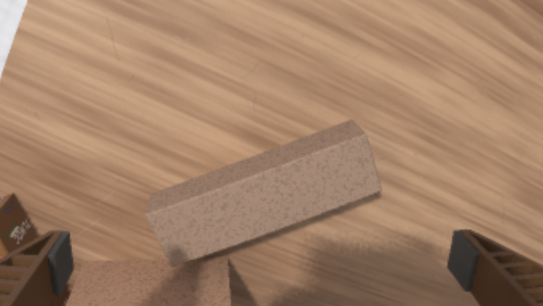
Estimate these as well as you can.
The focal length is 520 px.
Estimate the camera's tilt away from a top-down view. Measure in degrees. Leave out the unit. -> 20
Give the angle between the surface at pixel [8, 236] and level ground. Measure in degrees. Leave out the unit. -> 89
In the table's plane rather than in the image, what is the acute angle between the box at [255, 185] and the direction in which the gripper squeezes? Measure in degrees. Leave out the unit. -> 21
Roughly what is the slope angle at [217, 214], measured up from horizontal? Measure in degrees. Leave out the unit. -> 0
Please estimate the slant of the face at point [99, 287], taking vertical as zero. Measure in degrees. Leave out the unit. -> 0
